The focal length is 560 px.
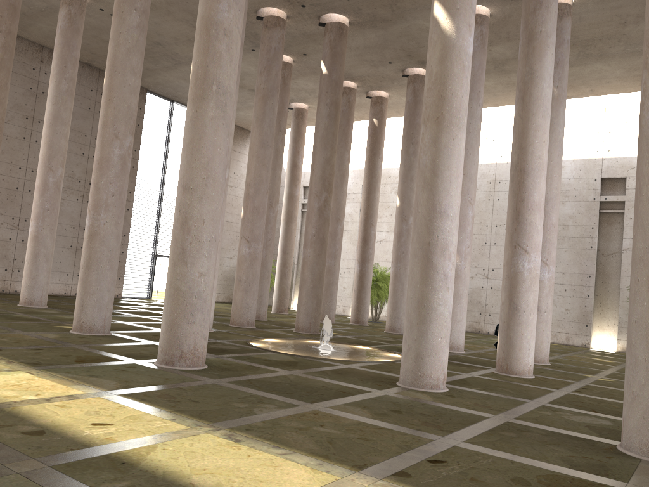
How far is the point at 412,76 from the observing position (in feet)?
73.8

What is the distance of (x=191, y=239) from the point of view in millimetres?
9311

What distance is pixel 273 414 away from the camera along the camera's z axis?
6680mm

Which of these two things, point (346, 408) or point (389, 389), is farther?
point (389, 389)

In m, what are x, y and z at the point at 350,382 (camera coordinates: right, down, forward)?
(0.45, 2.34, 9.51)

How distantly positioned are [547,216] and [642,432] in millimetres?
10122

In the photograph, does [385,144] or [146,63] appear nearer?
[146,63]

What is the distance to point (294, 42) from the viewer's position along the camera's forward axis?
69.2 feet

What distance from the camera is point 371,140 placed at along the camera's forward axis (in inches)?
996

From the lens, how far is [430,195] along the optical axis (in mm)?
9649

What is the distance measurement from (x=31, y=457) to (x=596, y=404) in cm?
874

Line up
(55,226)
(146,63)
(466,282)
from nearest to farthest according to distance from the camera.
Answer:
1. (466,282)
2. (55,226)
3. (146,63)

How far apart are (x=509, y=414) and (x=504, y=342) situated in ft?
15.3

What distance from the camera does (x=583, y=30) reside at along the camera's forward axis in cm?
1802

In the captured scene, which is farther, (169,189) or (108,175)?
(169,189)

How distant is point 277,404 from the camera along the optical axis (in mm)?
7211

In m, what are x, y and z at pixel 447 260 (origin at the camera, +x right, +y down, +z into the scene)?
(2.08, 0.29, 9.55)

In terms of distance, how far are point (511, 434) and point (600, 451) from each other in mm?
974

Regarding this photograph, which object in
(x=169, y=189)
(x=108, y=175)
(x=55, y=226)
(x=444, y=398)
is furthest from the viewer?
(x=169, y=189)

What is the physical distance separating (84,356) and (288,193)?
19009 mm

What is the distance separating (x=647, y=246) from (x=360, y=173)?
25434mm

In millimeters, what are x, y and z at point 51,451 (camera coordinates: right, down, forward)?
(-2260, 1719, 4655)

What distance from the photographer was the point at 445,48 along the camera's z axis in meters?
9.82
